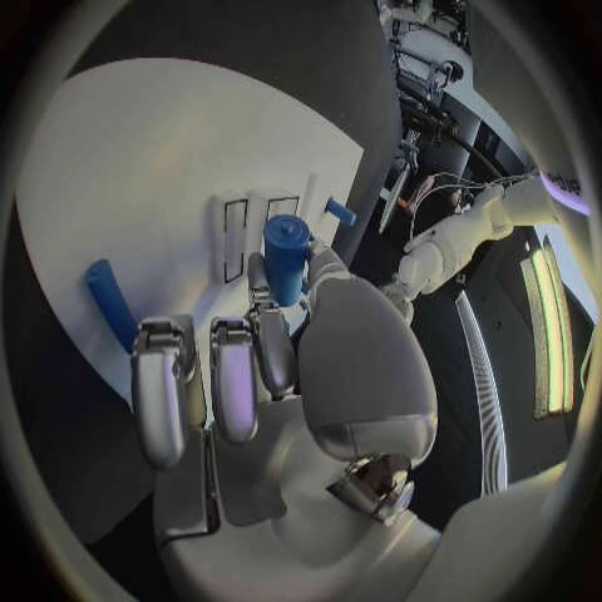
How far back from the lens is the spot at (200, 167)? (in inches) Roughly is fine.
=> The spot at (200, 167) sits about 3 in away.
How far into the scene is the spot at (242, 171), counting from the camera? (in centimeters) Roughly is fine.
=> Estimated at 10 cm.
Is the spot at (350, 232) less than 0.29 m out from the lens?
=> no
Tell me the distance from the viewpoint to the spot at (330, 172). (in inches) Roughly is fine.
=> Depth: 8 in.
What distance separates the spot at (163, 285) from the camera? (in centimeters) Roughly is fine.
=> Maybe 9 cm.
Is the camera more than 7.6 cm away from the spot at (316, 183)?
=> yes
